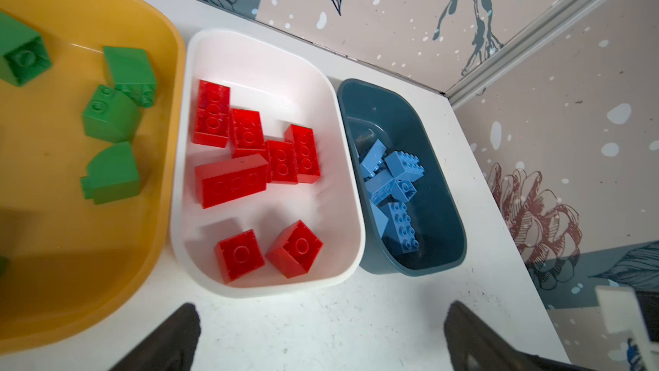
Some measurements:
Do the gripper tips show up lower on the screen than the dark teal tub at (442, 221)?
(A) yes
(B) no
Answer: (A)
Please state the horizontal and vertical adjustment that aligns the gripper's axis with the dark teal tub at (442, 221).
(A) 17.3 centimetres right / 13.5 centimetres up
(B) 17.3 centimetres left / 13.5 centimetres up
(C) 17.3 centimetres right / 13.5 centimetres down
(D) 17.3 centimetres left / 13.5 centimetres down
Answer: (C)
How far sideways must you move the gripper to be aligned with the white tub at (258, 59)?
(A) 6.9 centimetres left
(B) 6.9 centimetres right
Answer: (A)
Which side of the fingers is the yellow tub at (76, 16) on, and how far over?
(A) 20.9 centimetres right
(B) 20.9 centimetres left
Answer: (B)
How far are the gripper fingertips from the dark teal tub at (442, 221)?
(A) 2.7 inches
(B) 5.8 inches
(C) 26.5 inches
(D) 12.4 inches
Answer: (D)
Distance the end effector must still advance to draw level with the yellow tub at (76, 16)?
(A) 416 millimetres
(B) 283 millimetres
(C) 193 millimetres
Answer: (C)
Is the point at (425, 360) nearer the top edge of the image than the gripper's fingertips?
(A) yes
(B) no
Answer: (B)
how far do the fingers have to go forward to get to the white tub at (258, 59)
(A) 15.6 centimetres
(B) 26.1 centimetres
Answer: (B)
